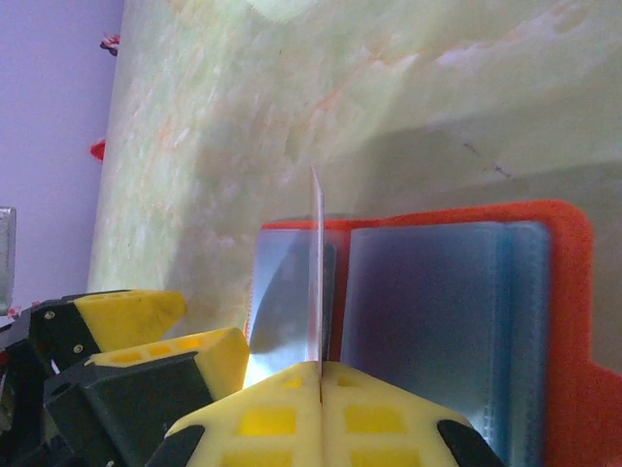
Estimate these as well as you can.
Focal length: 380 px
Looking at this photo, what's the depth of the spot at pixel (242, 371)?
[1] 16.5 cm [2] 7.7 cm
[1]
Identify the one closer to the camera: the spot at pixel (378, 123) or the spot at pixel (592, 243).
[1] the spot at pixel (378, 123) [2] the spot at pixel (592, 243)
[2]
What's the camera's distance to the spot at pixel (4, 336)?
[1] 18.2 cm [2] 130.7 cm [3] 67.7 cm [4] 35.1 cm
[1]
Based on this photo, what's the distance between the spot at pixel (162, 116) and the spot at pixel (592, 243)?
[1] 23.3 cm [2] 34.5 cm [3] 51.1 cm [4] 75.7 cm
[2]
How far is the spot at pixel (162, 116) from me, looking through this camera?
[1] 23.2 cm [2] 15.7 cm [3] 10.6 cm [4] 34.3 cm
[4]
